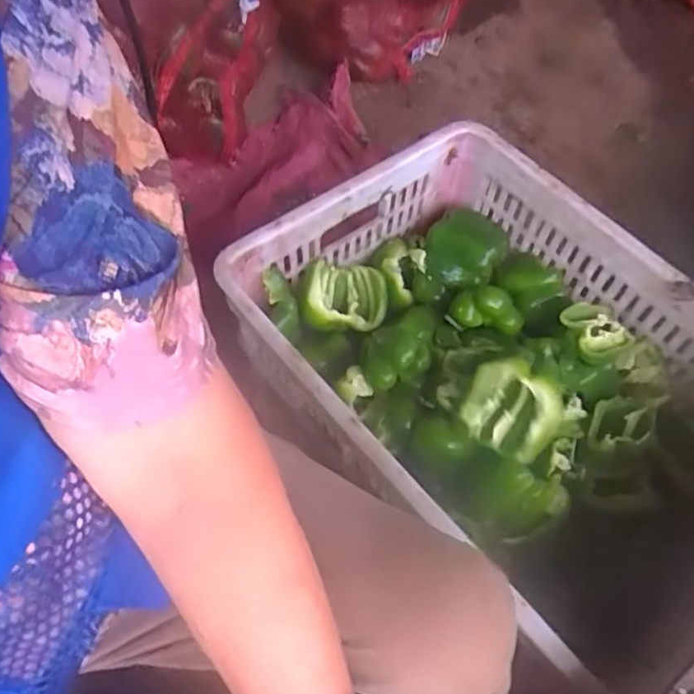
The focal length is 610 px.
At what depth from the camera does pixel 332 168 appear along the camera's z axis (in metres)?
1.07

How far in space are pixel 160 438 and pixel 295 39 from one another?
1091 millimetres

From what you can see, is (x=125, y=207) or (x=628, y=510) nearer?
(x=125, y=207)

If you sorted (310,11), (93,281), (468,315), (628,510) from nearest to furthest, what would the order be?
(93,281)
(628,510)
(468,315)
(310,11)

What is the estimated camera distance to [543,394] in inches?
20.62

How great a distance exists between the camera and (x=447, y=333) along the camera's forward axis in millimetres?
695

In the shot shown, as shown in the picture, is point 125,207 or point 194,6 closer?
point 125,207

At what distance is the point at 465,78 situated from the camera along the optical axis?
1126mm

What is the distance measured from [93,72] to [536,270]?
0.59 m

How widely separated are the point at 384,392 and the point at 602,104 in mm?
729

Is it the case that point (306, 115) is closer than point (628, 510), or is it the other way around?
point (628, 510)

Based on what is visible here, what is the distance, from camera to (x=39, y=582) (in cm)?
23.9

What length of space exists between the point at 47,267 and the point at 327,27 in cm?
106.0

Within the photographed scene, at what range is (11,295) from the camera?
18.8 cm

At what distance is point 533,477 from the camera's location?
0.54 metres

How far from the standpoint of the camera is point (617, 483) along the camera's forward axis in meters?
0.58

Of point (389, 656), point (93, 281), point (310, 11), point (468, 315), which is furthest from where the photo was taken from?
point (310, 11)

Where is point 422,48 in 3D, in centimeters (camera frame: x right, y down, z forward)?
(14.5, -57.1, 118.6)

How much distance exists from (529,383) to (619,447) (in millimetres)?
134

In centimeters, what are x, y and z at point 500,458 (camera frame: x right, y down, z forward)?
(13.6, 9.8, 53.5)

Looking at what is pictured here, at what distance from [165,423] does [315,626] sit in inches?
4.54

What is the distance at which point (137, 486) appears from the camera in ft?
0.85

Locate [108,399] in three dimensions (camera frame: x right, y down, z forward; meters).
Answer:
(-0.087, 0.019, 0.220)
